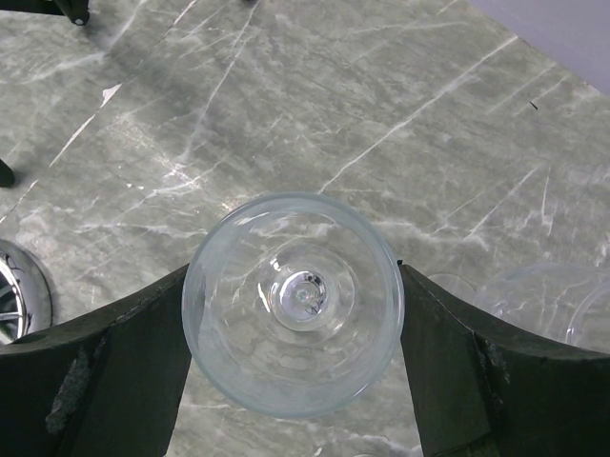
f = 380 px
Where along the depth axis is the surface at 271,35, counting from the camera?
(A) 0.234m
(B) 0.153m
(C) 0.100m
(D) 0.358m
D
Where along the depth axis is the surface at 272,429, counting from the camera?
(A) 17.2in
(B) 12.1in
B
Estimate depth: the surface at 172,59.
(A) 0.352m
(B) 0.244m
A
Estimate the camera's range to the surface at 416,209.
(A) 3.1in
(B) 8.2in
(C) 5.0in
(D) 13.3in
D
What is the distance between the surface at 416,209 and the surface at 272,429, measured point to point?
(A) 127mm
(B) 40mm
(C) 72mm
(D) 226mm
D
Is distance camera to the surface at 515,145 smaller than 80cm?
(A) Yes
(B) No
A
